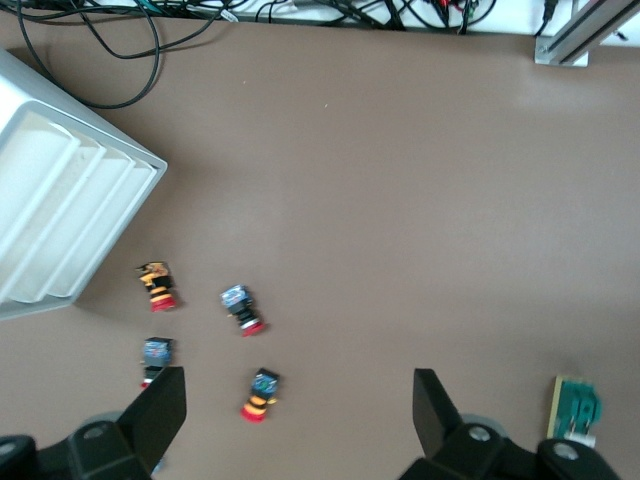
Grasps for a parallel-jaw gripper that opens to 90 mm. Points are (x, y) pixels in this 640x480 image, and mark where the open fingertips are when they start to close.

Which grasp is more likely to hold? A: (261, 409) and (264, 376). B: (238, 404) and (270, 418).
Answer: B

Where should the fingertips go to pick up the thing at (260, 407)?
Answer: [[247, 386], [278, 399]]

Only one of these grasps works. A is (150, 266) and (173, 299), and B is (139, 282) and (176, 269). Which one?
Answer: B

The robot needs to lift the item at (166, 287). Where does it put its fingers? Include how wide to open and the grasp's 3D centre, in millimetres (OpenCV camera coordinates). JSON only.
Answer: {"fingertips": [[139, 288], [182, 279]], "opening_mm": 72, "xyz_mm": [-261, 64, 622]}

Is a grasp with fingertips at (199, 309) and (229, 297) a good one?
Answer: No

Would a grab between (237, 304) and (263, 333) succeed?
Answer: No

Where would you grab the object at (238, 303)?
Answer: [[230, 317], [259, 302]]

